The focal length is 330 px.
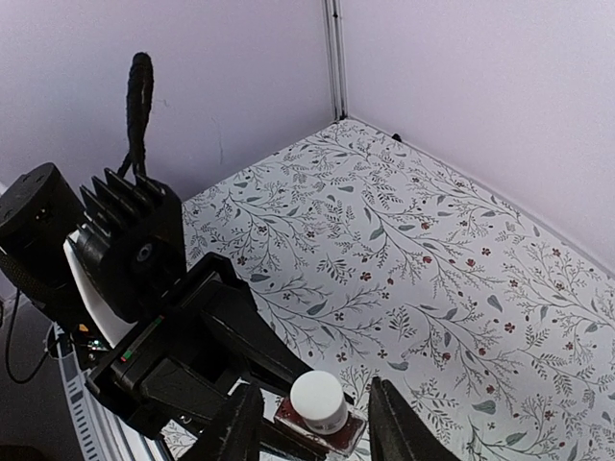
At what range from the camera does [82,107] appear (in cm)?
48.6

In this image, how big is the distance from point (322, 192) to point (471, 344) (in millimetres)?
391

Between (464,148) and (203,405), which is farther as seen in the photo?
(464,148)

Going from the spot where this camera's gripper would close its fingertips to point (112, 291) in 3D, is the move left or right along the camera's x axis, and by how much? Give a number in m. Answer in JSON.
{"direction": "left", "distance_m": 0.060}

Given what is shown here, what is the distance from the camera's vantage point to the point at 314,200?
2.065 ft

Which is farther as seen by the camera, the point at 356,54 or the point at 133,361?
the point at 356,54

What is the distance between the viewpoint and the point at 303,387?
0.327 ft

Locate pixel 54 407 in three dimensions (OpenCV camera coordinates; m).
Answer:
(-0.417, 0.294, 0.367)

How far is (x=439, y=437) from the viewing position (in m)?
0.32

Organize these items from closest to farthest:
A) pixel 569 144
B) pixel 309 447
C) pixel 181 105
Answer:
pixel 309 447 < pixel 569 144 < pixel 181 105

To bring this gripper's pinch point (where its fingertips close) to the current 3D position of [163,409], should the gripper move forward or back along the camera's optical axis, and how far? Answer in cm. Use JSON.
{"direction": "forward", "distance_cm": 2.2}

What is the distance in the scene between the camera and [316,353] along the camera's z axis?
419 millimetres

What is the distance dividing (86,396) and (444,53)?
0.87 metres

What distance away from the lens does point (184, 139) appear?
0.67 metres

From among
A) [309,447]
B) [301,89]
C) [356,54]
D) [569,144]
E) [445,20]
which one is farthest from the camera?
[301,89]

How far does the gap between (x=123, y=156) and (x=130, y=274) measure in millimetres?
624

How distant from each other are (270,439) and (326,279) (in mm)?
395

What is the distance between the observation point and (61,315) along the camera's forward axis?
18.5 centimetres

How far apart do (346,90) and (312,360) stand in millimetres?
695

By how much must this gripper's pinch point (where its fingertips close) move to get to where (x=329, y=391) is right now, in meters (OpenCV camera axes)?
(0.005, 0.001, 0.004)

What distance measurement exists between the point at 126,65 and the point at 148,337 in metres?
0.58

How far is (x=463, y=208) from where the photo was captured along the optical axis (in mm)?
567

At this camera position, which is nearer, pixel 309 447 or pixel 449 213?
pixel 309 447

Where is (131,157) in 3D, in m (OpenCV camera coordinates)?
(-0.068, -0.027, 0.111)

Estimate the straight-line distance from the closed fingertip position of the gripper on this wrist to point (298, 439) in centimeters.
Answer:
3.3

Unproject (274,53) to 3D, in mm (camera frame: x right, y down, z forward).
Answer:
(-79, -402, 676)

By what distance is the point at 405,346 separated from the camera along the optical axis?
1.344 ft
